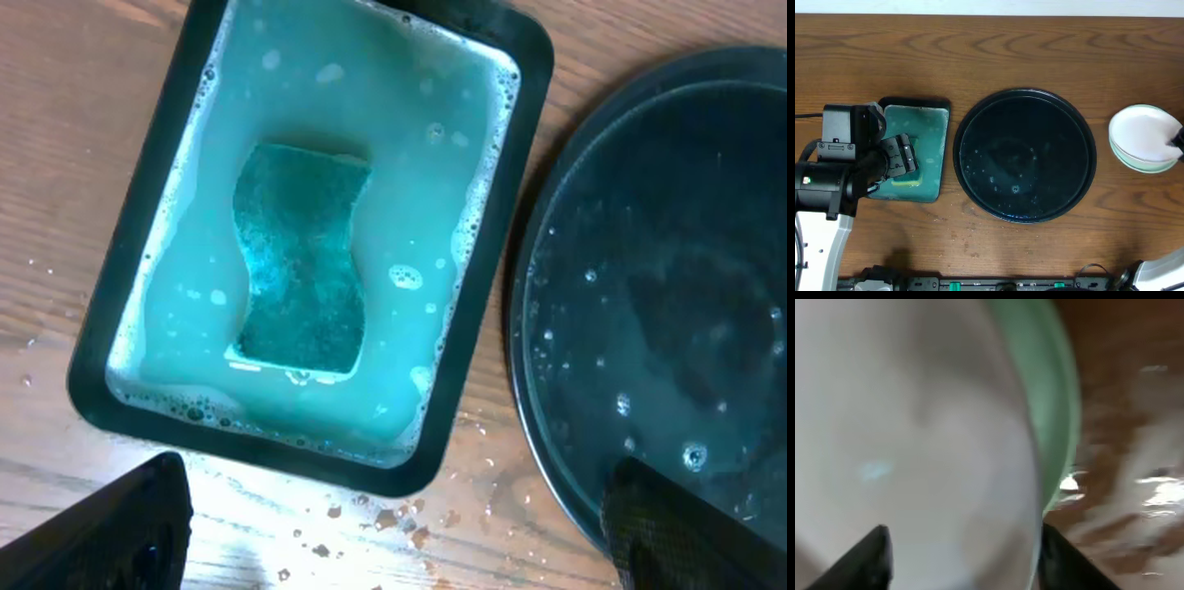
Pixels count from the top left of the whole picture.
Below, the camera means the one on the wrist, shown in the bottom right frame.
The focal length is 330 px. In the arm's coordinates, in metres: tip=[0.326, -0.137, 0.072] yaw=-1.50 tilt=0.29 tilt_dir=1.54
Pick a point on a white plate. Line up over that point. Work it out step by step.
White plate: pixel (869, 423)
Where the gripper would land: (1006, 436)
Offset right in the image ~ -0.076 m
Offset up in the image ~ 0.000 m
Image right, in the arm's axes = (cos(yaw), sin(yaw)) = (cos(-1.50), sin(-1.50)) = (0.071, -0.997)
Image up, in the arm's axes = (-sin(yaw), cos(yaw)) = (0.997, 0.071)
Move = offset right * image right + offset up * image up = -0.076 * (0.071, -0.997) + 0.000 * (0.997, 0.071) = (-0.005, 0.076) m
New position = tip + move = (0.326, -0.137) + (-0.005, 0.076) = (0.321, -0.061) m
Length of the move = sqrt((-0.005)**2 + 0.076**2) = 0.076 m
Lined up before the move (within 0.02 m)? 0.076 >= 0.02, so no
